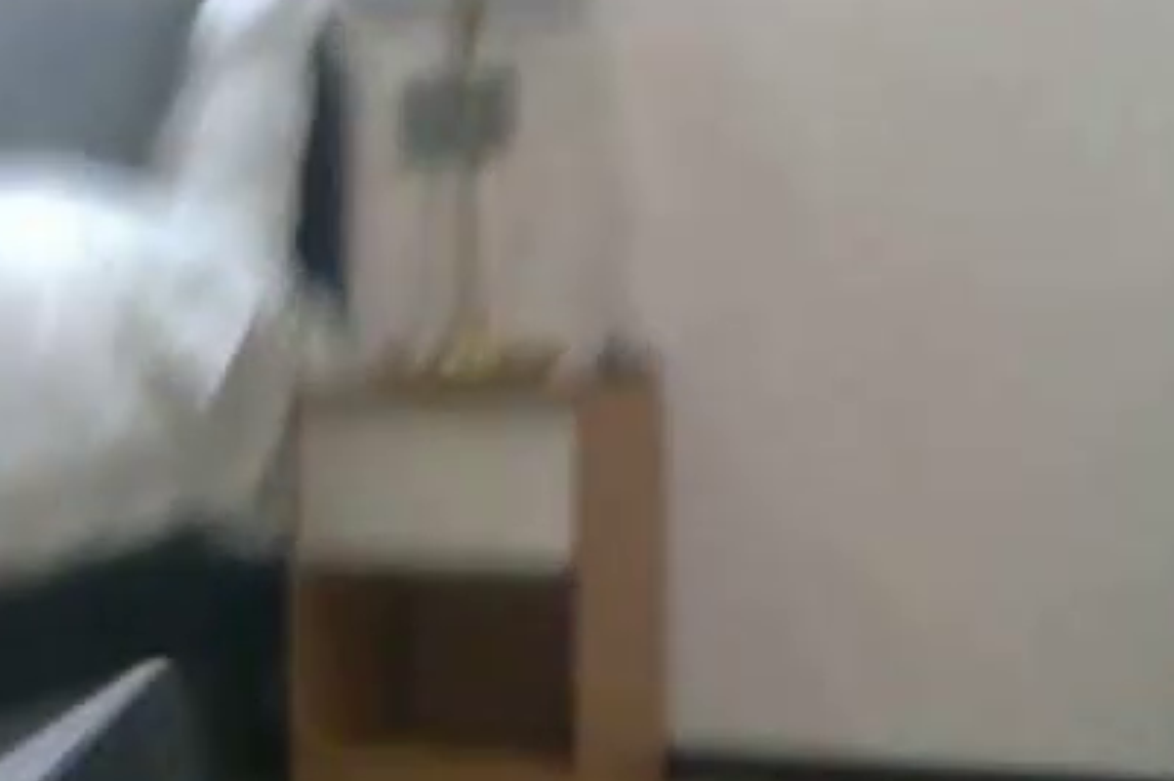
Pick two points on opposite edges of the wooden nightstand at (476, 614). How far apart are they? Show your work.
Real size: about 47.8 cm
Edges: (293, 617), (662, 612)
Size in pixels = sqrt((662 - 293)^2 + (617 - 612)^2) = 369 px
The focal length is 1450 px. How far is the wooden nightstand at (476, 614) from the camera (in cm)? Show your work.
Distance = focal length * real size / size in pixels = 1450 * 47.8 / 369 = 187.8 cm
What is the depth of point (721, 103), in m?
1.942
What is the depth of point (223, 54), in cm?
195.7
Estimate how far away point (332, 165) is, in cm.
209.3
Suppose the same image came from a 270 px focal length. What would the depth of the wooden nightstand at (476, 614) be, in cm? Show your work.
Distance = focal length * real size / size in pixels = 270 * 47.8 / 369 = 35.0 cm
